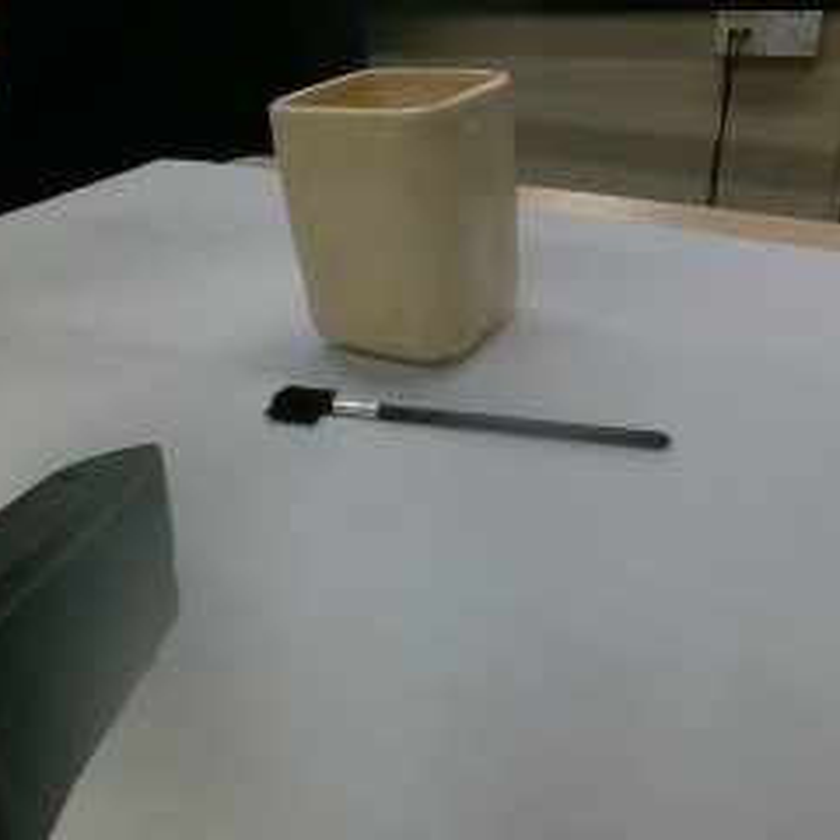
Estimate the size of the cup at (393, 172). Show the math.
True size ≈ 13.6 cm
Edge pixels: (389, 70), (402, 357)
Apparent size = √((402 − 389)² + (357 − 70)²) = 287 px
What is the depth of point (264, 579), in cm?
23.8
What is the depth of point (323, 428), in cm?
30.6
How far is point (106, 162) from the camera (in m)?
1.018
